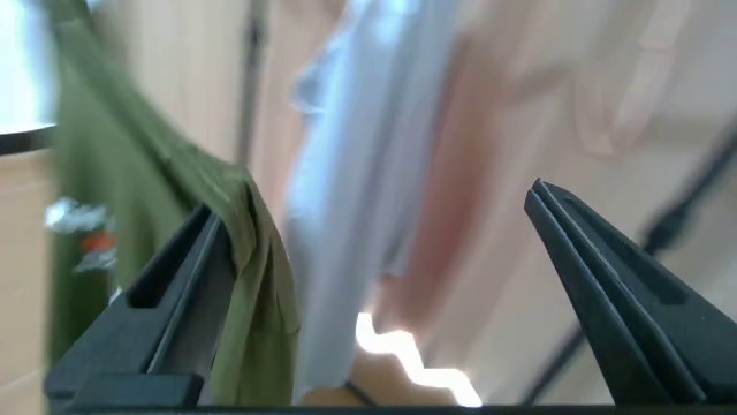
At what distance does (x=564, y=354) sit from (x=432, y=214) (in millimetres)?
403

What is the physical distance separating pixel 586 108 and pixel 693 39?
0.481 ft

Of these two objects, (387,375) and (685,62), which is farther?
(387,375)

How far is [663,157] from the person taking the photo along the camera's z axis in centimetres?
56.8

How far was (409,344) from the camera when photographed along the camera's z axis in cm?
104.8

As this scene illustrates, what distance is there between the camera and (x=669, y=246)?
24.04 inches

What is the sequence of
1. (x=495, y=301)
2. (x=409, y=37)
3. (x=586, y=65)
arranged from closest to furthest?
(x=409, y=37)
(x=586, y=65)
(x=495, y=301)

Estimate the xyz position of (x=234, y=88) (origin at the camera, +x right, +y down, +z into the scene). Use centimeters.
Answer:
(-37.9, -34.0, 104.9)

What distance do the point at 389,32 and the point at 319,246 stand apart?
0.261 meters

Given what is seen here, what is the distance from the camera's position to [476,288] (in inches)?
33.38

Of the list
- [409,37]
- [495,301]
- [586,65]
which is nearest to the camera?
[409,37]

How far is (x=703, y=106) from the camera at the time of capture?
1.711ft

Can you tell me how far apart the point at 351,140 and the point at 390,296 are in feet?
2.185

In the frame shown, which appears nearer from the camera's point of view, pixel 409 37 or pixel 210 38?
pixel 409 37

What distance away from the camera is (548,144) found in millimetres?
648

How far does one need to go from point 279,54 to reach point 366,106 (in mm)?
575

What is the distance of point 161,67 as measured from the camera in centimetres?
115.5

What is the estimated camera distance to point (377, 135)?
0.464m

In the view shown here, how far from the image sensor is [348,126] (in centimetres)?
41.7

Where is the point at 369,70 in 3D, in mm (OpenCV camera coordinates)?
(0, -149, 404)

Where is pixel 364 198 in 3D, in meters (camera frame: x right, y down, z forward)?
(-0.006, -0.014, 0.512)

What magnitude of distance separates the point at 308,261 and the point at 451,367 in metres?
0.680

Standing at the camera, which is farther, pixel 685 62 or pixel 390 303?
pixel 390 303
